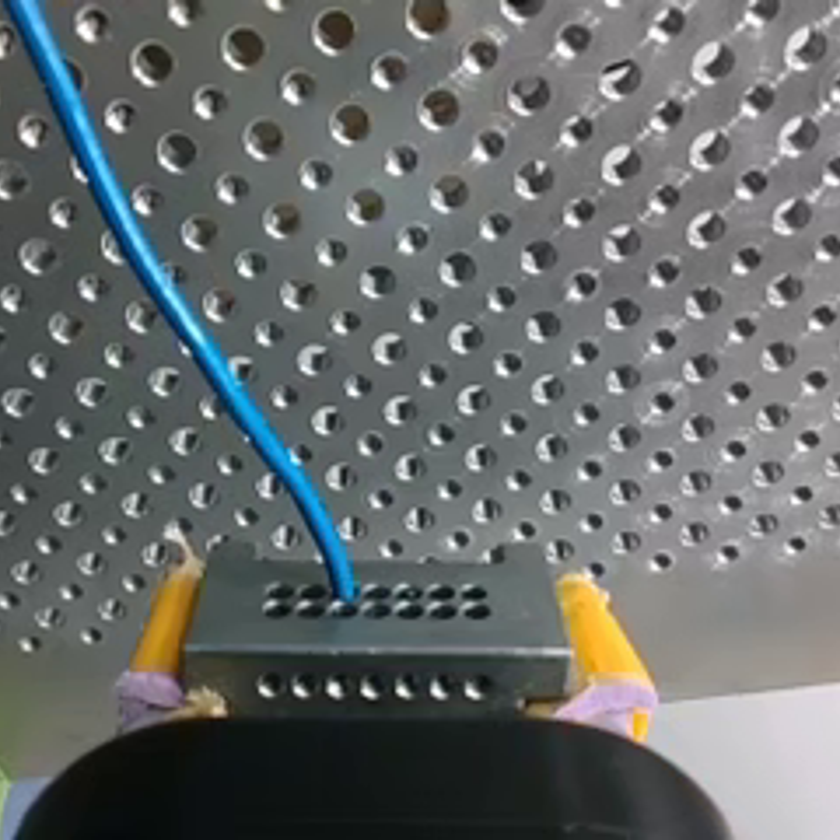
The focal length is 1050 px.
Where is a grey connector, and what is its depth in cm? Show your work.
Location: (372, 663)
Edges: (180, 633), (565, 633)
Span in pixels = 565 − 180 = 385 px
True span ≈ 4.1 cm
Distance from the camera = focal length × true span ÷ span in pixels = 1050 × 4.1 ÷ 385 = 11.2 cm
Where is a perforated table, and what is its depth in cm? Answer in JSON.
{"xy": [754, 299], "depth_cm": 26.7}
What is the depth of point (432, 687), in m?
0.11
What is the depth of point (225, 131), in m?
0.24
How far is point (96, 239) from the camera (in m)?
0.25
